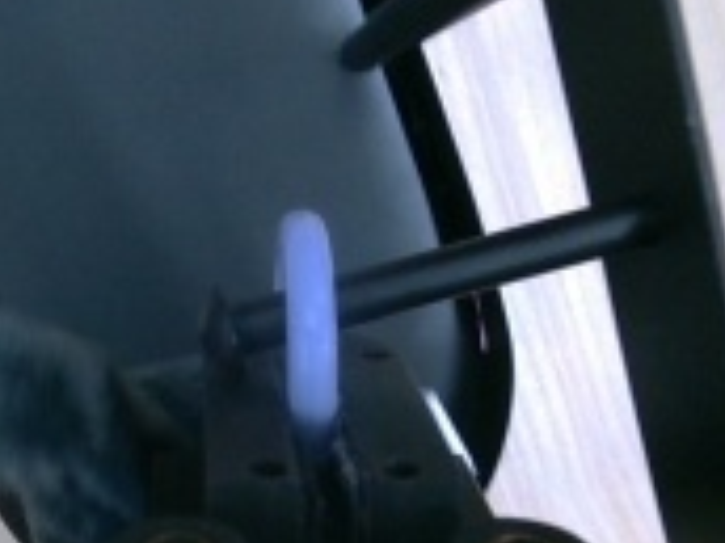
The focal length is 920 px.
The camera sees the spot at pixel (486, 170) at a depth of 28cm.
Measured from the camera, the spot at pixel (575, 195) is 28cm away.
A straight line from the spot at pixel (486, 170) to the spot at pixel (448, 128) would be 2cm long.
